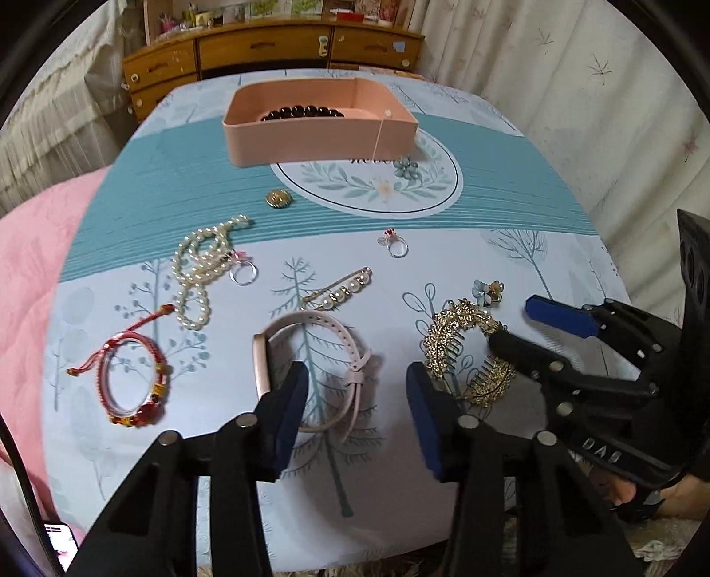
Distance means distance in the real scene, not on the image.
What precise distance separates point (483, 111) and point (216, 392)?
1.948ft

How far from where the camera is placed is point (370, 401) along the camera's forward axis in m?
0.147

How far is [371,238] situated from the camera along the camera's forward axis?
0.649ft

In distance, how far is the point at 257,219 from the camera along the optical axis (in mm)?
192

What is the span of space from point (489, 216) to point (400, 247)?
4.41 inches

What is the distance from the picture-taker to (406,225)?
0.209 m

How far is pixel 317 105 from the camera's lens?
0.278 metres

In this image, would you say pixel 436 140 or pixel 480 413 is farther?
pixel 436 140

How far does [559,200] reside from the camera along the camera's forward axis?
28.8 centimetres

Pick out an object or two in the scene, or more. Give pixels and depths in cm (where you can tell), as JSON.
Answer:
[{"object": "box", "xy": [318, 128], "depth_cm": 20.1}, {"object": "table", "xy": [510, 274], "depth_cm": 20.5}, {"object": "pink watch", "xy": [310, 368]}]

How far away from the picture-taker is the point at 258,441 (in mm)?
70

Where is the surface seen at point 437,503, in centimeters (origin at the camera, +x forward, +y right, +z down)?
(12.3, 5.0, 11.9)

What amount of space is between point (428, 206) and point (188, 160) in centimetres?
24.6

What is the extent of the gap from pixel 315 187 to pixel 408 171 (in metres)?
0.092

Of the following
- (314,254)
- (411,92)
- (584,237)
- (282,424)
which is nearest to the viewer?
(282,424)

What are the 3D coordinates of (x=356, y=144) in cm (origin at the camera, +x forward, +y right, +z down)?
(22.4, 0.4, -14.5)

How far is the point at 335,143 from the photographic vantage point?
0.717 feet

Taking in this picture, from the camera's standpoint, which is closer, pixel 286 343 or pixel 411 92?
pixel 286 343
